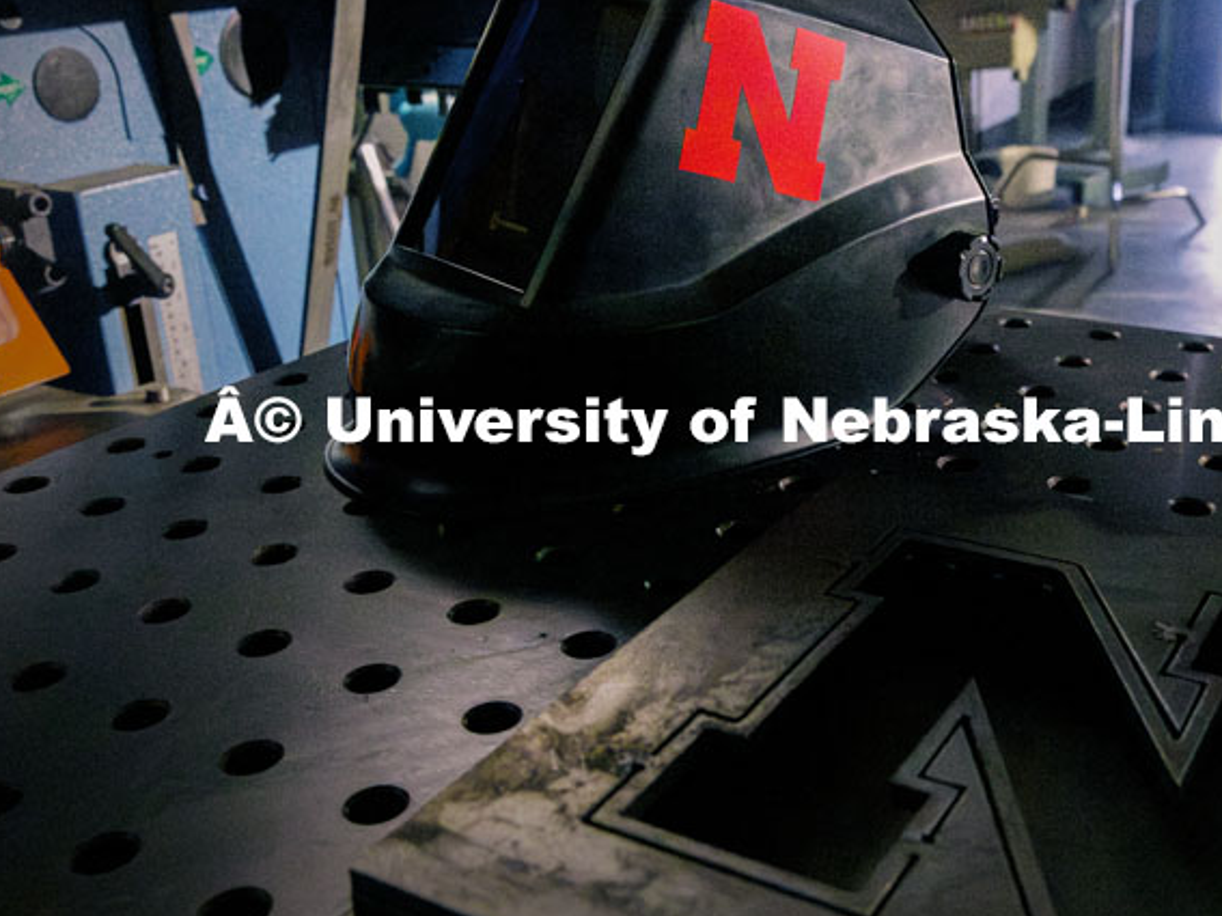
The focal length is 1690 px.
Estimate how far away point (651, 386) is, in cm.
67.8
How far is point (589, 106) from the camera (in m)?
0.702
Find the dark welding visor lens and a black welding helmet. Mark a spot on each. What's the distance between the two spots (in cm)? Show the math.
Dark welding visor lens: pixel (522, 132), depth ≈ 71.7 cm
Black welding helmet: pixel (671, 218), depth ≈ 68.5 cm
Difference in the image plane ≈ 7.7 cm
Depth difference = 71.7 - 68.5 = 3.2 cm
Distance = sqrt(difference in the image plane^2 + depth difference^2) = sqrt(7.7^2 + 3.2^2) = 8.3 cm
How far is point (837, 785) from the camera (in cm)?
61.7
